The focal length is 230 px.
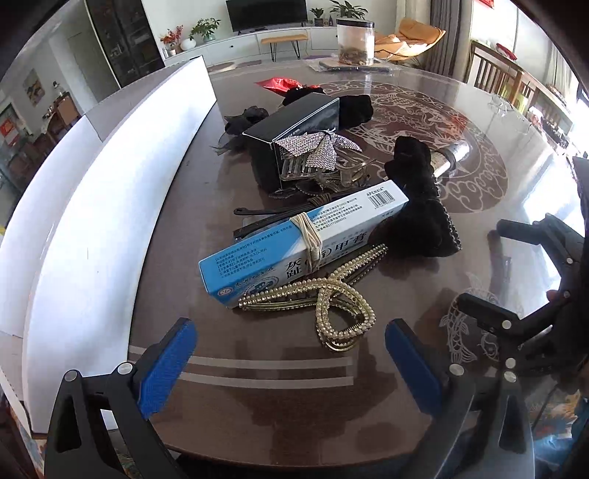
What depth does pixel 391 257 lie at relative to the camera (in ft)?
0.529

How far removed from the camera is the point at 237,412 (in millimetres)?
122

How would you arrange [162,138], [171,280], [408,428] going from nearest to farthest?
[408,428]
[171,280]
[162,138]

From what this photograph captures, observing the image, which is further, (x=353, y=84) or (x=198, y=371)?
(x=353, y=84)

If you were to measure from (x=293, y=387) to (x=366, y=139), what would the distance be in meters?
0.258

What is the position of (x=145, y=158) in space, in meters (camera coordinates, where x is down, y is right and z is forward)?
(-0.094, -0.139, 0.174)

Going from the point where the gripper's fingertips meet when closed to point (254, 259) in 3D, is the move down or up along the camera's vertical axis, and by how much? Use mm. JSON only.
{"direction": "up", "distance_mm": 33}

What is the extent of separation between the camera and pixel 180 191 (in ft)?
0.720

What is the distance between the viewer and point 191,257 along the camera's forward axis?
0.591 feet

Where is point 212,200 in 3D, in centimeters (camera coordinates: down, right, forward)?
(-5.4, -7.3, 20.7)

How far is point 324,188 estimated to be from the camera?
0.164m

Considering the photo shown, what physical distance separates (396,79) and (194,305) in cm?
54.6

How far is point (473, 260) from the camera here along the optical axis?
0.150 metres

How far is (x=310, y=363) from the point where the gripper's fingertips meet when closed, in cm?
3.7

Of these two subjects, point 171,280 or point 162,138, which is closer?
point 171,280

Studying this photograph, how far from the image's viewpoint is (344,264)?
0.157 m

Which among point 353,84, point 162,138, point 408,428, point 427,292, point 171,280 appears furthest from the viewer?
point 353,84

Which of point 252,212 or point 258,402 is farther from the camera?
point 252,212

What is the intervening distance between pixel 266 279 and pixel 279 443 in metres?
0.111

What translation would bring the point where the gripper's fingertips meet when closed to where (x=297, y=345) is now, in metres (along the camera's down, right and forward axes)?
(0.024, 0.007, 0.010)

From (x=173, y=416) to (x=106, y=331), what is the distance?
8.1 centimetres

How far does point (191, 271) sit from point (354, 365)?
5.58 inches

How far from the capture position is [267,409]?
122 mm

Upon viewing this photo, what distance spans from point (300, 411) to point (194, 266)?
0.448ft

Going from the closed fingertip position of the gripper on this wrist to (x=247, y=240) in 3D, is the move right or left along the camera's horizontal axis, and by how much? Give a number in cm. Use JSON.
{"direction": "left", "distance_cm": 2.3}

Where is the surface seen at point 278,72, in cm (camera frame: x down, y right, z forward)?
(-40.0, -2.2, 37.6)

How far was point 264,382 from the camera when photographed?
0.131 meters
